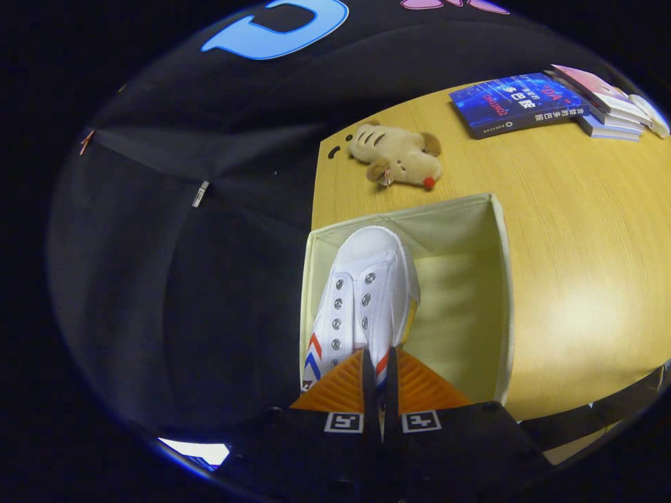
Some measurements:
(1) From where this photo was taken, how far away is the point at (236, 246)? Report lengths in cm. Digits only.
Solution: 77.6
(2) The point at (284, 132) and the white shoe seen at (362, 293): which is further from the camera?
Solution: point at (284, 132)
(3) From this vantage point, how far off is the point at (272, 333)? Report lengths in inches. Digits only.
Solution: 30.0
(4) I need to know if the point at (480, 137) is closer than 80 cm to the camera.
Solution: yes
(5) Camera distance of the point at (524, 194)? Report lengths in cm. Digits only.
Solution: 25.1
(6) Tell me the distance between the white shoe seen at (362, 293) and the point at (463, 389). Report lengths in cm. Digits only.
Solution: 26.4
